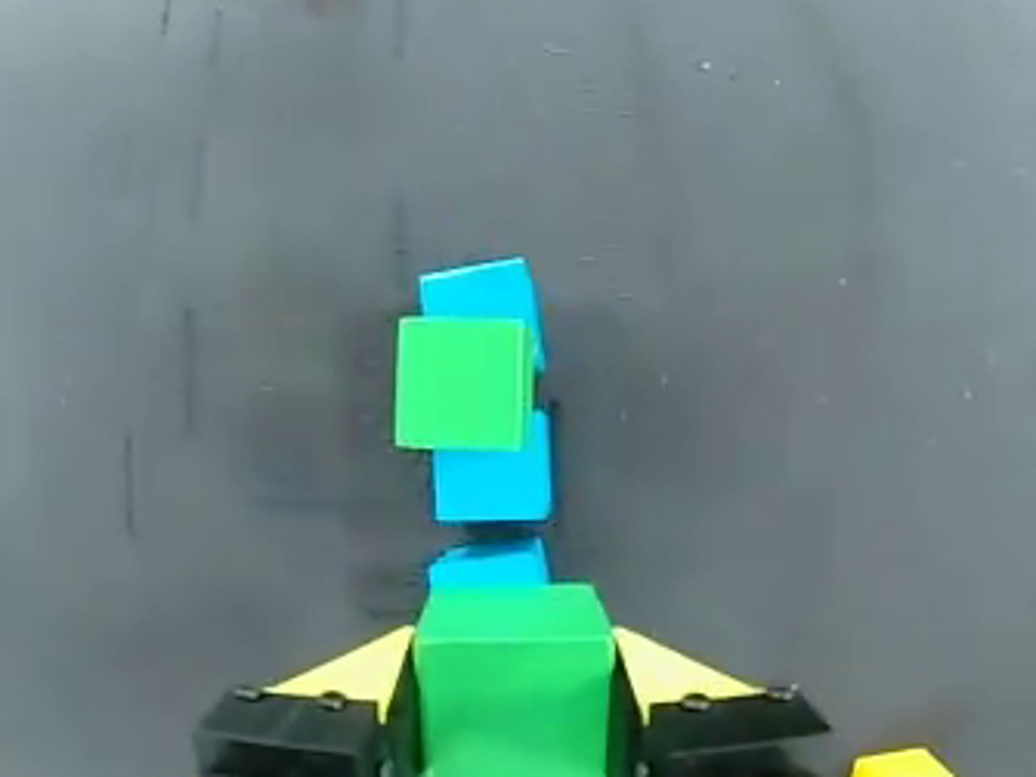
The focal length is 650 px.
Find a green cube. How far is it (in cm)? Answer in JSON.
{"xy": [465, 376], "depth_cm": 15.0}
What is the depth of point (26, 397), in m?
0.23
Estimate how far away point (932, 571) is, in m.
0.19
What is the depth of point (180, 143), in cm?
22.8
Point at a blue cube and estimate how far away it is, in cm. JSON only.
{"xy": [487, 292], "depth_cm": 18.1}
